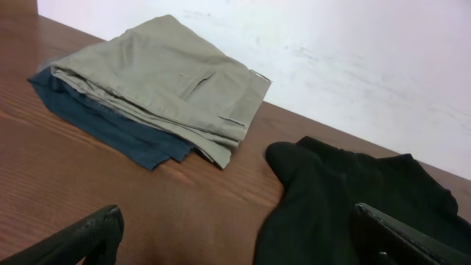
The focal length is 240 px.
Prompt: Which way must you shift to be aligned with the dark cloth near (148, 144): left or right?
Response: left

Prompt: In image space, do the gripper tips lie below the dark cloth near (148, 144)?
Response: yes

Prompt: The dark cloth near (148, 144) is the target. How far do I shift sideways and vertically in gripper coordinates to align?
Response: left: 11.9 centimetres; down: 8.2 centimetres

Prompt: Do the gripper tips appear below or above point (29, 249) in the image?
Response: above

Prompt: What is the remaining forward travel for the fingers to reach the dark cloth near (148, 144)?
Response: around 20.8 centimetres

